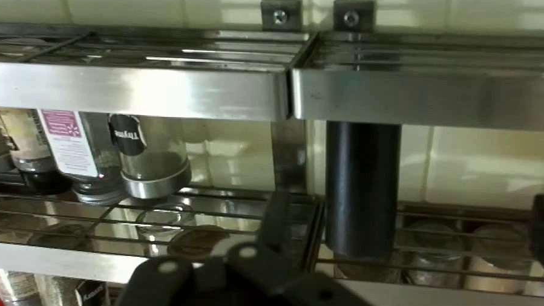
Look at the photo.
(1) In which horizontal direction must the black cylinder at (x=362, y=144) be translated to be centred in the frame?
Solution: left
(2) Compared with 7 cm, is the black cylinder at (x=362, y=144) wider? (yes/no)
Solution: no
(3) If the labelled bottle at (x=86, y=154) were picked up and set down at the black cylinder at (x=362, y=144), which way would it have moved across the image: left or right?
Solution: right
